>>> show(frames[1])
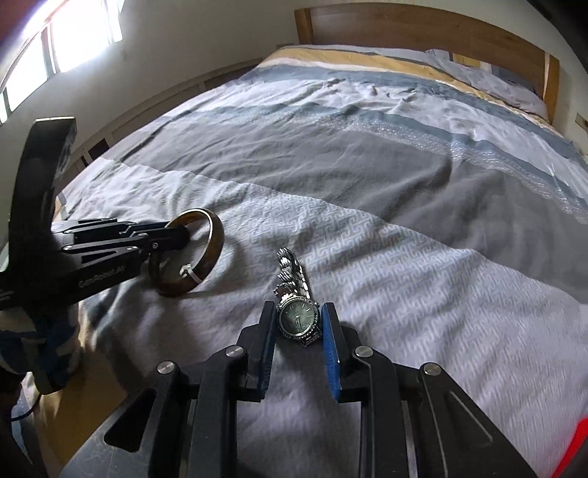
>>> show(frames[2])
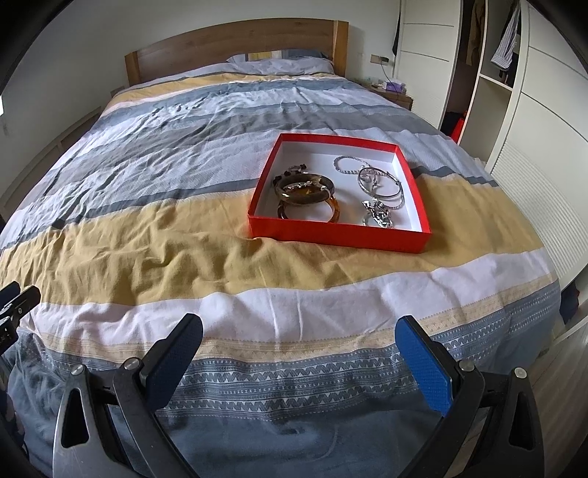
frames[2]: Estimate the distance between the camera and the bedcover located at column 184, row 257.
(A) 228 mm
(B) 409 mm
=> A
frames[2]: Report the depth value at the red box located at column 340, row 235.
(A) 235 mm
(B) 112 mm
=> A
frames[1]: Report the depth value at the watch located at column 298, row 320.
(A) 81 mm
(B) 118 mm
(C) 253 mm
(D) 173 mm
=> B
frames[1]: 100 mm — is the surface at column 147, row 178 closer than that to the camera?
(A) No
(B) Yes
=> A
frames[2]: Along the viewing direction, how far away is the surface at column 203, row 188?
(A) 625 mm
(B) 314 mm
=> B
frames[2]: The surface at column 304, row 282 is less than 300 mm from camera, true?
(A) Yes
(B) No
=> A
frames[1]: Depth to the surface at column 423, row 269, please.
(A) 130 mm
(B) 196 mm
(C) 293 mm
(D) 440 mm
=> A
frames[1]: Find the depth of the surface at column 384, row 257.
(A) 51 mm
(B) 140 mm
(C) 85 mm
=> B
